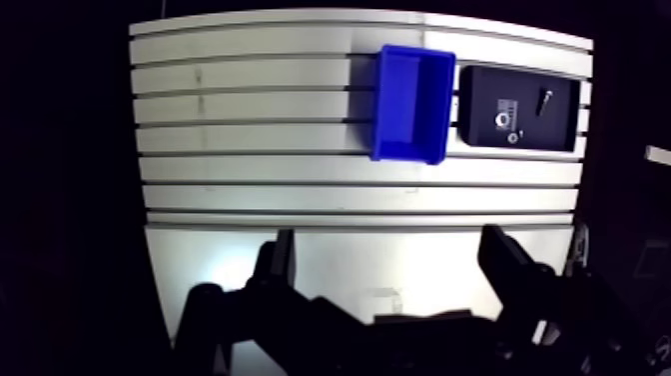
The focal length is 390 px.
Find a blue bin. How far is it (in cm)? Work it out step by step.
Position in the image: (411, 89)
Edge pixels: (373, 101), (451, 108)
Size in the image = √((451 − 373)² + (108 − 101)²) = 78 px
True size ≈ 10.9 cm
Depth = focal length × true size ÷ size in the image = 390 × 10.9 ÷ 78 = 54.5 cm
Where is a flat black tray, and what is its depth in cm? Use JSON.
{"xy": [564, 125], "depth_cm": 56.1}
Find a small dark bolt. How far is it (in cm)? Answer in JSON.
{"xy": [544, 99], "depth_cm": 54.5}
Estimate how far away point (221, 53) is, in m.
0.551
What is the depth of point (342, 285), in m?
0.655
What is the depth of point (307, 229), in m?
0.631
